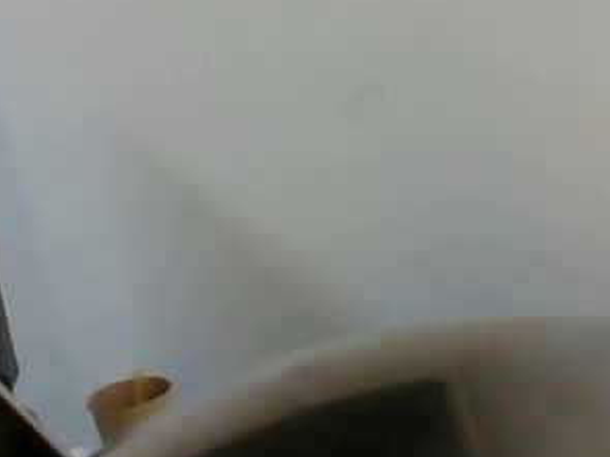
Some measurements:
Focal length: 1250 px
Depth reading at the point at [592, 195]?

Estimated at 4.3 feet.

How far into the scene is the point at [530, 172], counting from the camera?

The depth is 4.3 feet.

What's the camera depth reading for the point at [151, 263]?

Roughly 4.3 feet from the viewpoint.

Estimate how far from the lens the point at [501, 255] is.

Close to 4.3 feet.

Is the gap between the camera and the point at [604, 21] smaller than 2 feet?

nope

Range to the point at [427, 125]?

Roughly 4.2 feet.

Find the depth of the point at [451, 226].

4.3 feet.

